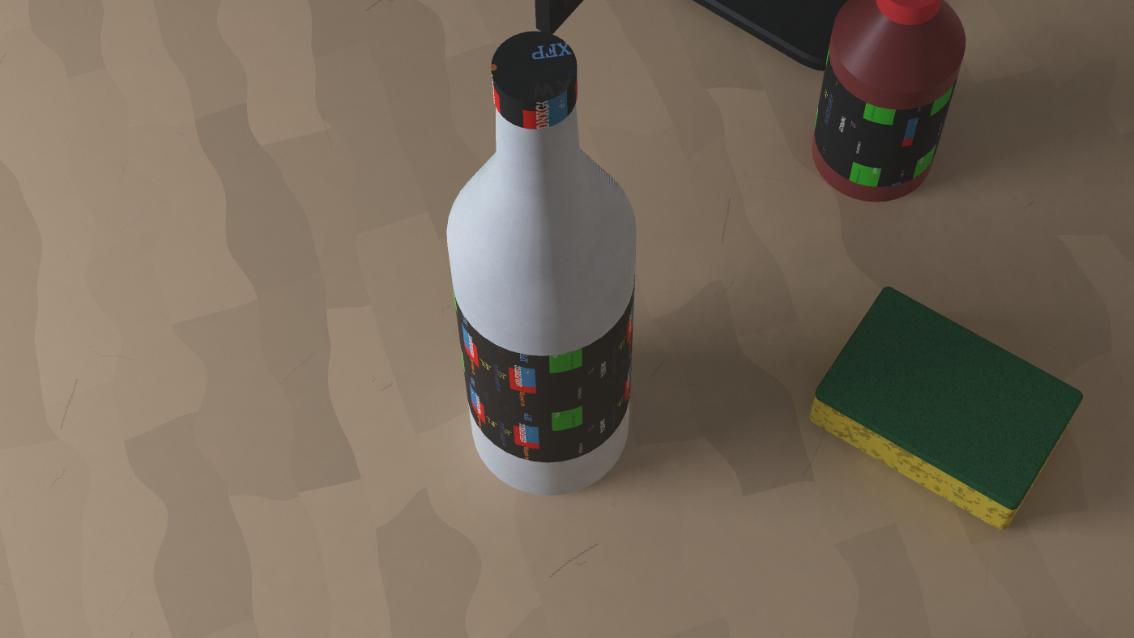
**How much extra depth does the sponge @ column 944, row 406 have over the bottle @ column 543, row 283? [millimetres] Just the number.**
158

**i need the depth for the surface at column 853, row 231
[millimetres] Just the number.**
1001

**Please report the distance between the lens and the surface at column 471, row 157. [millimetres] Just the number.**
1024

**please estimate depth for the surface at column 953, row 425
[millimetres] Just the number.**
916

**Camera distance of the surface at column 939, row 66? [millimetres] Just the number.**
919

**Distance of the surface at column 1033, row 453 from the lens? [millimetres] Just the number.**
909

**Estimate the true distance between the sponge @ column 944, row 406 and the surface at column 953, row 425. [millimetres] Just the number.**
10

